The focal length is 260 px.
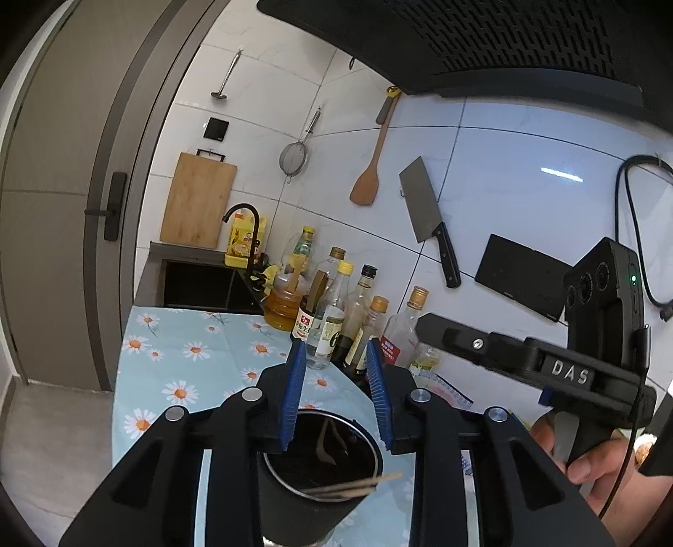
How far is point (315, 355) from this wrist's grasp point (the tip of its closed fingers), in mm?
439

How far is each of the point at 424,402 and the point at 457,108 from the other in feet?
2.01

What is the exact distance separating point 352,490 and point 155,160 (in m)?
1.12

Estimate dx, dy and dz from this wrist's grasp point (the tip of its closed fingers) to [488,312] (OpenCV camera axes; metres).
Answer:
(0.259, 0.017, 0.260)

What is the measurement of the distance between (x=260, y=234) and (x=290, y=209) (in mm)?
182

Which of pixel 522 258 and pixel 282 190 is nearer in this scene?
pixel 522 258

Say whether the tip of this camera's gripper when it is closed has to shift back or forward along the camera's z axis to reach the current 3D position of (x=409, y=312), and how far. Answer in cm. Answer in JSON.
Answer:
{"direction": "forward", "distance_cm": 34.1}

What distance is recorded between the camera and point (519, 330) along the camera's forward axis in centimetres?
34.3

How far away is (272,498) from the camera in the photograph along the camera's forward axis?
0.473 feet

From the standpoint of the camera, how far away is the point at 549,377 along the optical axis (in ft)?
0.26

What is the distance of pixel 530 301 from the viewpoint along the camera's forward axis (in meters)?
0.33

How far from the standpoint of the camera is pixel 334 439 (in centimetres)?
22.1

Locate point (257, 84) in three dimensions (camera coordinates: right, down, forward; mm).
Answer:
(-340, -832, 825)

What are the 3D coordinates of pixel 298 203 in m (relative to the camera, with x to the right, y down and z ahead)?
(-0.153, -0.301, 0.963)

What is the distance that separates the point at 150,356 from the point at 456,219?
644 millimetres

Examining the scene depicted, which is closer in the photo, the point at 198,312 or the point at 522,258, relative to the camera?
the point at 522,258

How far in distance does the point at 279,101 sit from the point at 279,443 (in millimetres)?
1206

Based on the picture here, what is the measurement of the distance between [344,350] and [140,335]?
0.46 meters

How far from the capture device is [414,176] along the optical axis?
0.52 meters

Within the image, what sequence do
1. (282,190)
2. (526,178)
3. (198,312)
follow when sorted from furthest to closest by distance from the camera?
(282,190) > (198,312) > (526,178)

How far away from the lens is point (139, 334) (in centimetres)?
42.1

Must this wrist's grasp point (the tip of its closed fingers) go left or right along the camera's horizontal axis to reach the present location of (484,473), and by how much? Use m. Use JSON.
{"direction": "right", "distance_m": 0.044}

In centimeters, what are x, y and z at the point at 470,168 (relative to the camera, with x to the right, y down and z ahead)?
(25.9, -22.3, 42.9)

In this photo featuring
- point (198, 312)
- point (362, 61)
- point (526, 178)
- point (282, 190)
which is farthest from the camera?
point (282, 190)

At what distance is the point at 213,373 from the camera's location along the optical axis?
42.9cm

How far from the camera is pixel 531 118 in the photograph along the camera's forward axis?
0.31 metres

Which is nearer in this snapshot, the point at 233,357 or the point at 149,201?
the point at 233,357
